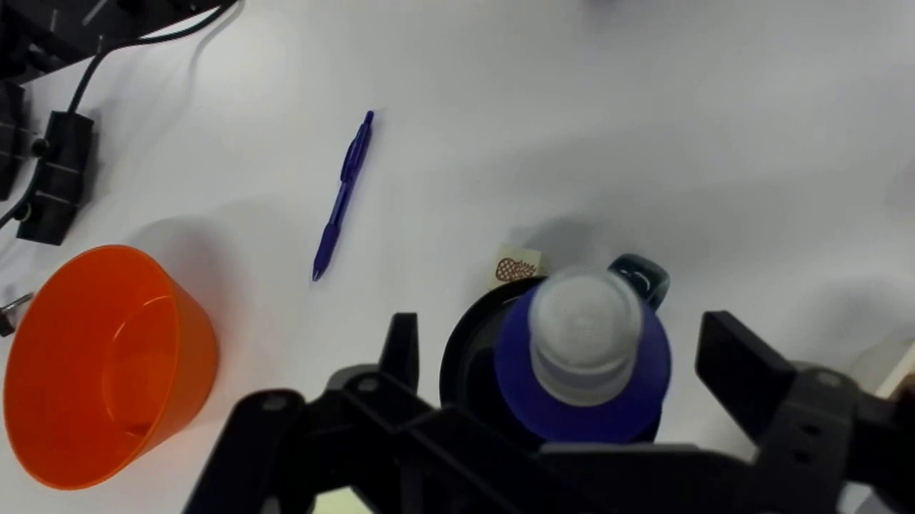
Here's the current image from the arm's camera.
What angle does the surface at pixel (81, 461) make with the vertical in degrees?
23
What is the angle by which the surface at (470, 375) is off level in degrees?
38
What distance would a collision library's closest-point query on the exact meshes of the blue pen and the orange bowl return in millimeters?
78
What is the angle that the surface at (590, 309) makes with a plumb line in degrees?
77
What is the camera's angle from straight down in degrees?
26
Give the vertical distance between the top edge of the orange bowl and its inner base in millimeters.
60
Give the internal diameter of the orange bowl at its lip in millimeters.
159
